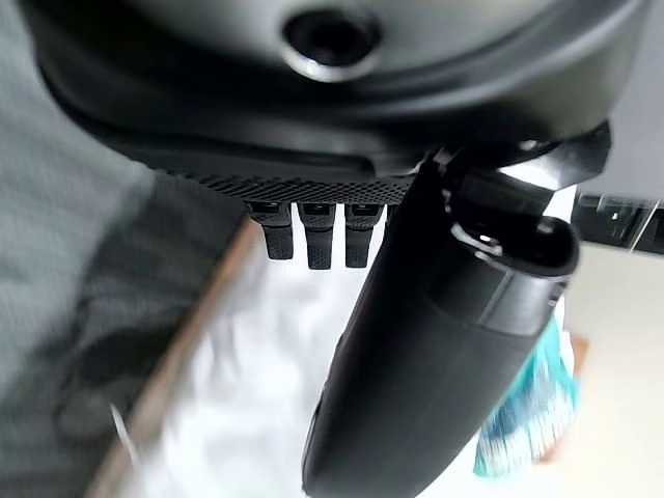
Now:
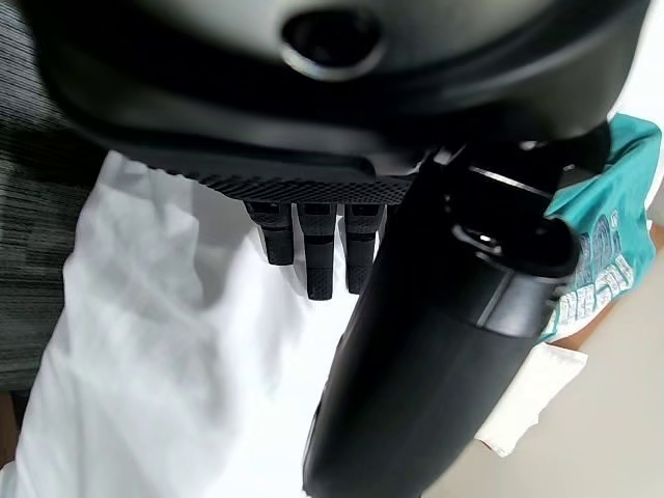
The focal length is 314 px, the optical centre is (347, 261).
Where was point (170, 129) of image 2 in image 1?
on the gripper
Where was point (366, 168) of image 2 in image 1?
on the gripper
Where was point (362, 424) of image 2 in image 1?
on the gripper
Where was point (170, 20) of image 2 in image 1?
on the gripper
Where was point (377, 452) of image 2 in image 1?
on the gripper
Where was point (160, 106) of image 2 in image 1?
on the gripper
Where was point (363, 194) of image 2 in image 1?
on the gripper
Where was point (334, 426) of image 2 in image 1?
on the gripper
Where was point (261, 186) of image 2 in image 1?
on the gripper
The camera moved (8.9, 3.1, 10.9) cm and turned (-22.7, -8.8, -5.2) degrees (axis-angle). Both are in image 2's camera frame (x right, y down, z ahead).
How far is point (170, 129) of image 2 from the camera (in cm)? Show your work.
In image 1: it moves with the camera, so can't triangulate
Estimated depth ≈ 5.1 cm
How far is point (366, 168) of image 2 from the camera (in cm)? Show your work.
In image 1: it moves with the camera, so can't triangulate
Estimated depth ≈ 6.2 cm
